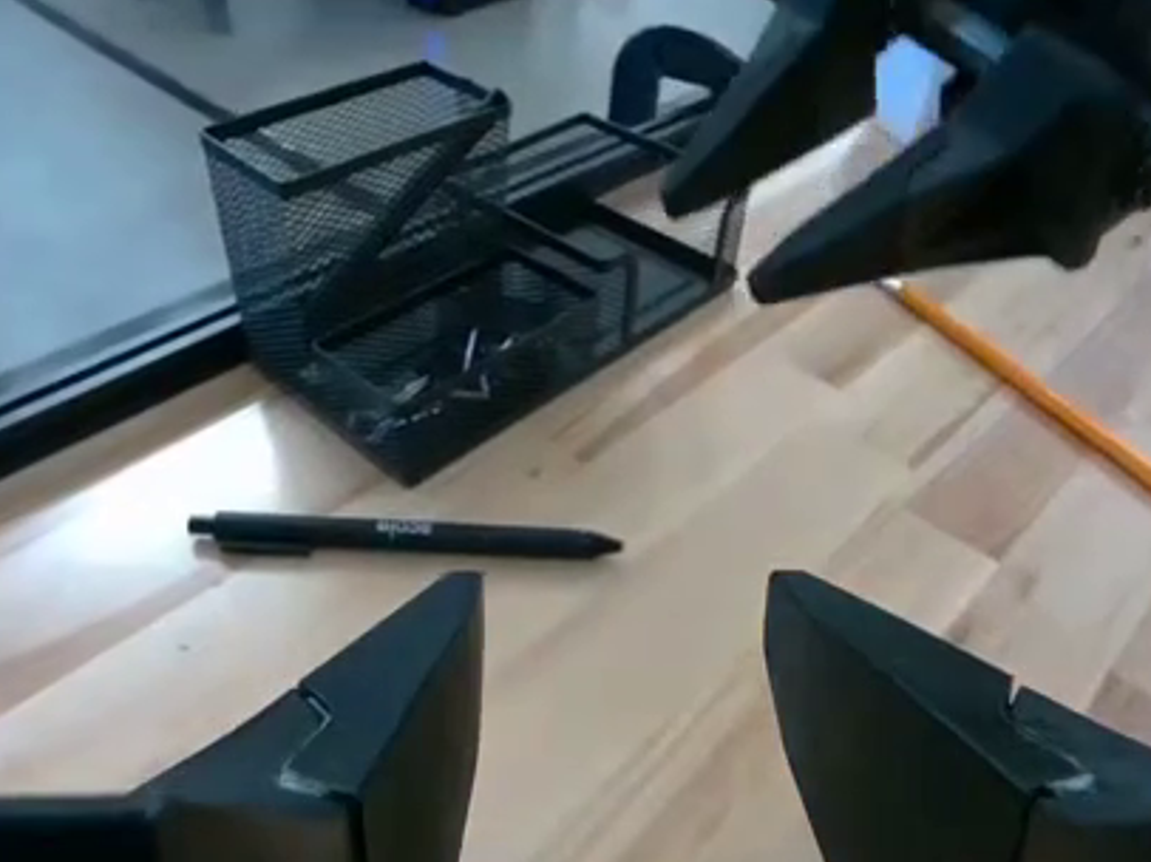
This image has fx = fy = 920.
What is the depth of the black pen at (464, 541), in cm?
30.8
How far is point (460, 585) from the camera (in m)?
0.099
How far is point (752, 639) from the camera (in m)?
0.286
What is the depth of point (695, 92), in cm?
58.3
